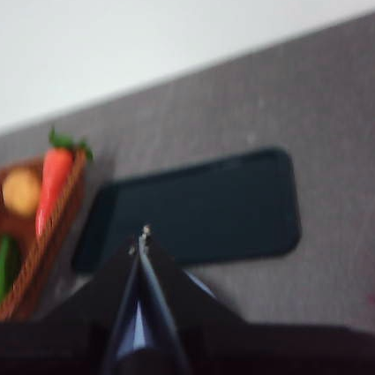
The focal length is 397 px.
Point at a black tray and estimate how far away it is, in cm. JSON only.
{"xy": [203, 210], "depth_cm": 46.3}
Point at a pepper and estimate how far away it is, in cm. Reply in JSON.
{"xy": [2, 271], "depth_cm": 48.0}
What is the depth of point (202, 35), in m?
0.72
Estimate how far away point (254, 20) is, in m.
0.69
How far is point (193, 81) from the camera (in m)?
0.72
